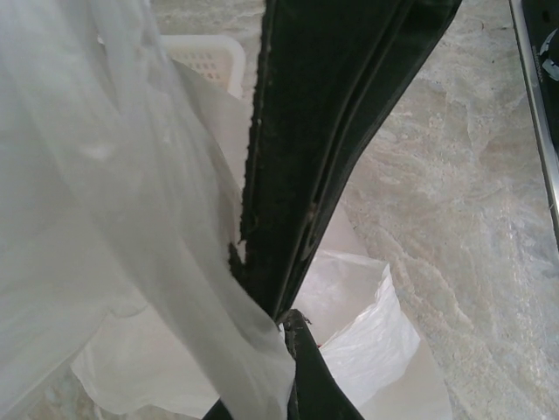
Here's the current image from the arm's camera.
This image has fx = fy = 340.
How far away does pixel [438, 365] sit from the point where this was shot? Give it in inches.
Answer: 13 in or so.
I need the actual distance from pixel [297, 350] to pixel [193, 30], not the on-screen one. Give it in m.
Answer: Straight line: 0.56 m.
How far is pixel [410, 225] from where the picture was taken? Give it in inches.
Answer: I'd say 14 in.
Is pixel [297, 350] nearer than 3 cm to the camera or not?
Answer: Nope.
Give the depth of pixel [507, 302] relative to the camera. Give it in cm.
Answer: Estimated at 33 cm.
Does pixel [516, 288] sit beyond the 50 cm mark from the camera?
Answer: Nope.
